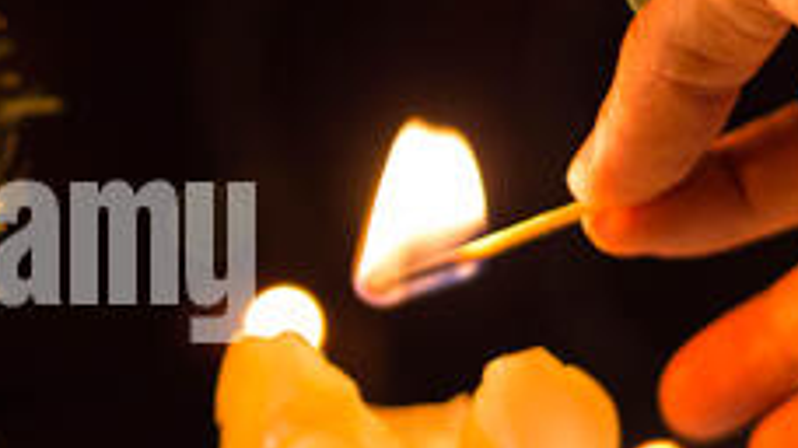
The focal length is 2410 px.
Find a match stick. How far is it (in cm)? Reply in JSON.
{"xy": [467, 257], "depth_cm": 41.1}
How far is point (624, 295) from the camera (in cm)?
53.6
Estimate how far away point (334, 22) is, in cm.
52.5
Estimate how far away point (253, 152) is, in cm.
52.4
